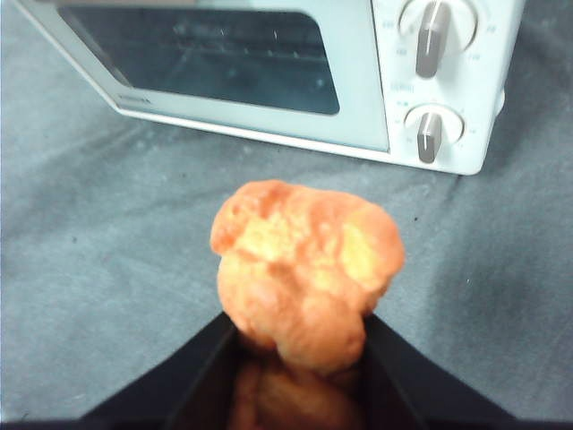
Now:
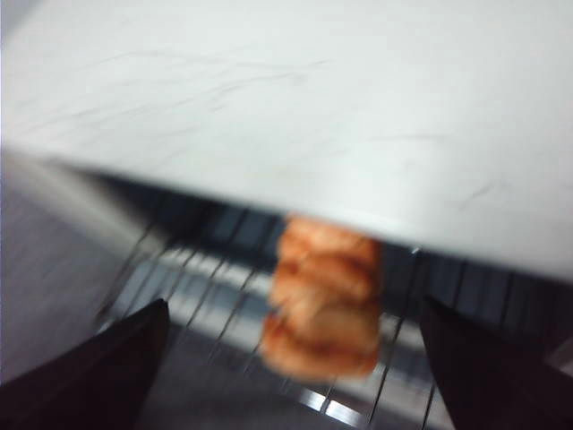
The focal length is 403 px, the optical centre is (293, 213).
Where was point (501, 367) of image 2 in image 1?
on the gripper
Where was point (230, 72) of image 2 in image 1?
out of view
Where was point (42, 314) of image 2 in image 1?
[48, 161]
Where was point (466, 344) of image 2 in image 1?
on the gripper
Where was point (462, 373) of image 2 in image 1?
on the gripper
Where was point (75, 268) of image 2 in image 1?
[73, 129]
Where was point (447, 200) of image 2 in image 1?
out of view
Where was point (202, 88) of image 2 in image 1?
out of view
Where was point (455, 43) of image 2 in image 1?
out of view
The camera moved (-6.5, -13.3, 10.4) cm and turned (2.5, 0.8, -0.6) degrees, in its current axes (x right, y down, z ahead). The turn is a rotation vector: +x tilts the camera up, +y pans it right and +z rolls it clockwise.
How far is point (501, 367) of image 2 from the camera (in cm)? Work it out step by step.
Match in image 1: it moves with the camera, so can't triangulate
Depth by eye ≈ 8.2 cm
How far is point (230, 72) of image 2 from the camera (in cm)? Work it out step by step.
Match in image 1: out of view, so can't triangulate
Depth by eye ≈ 14.8 cm
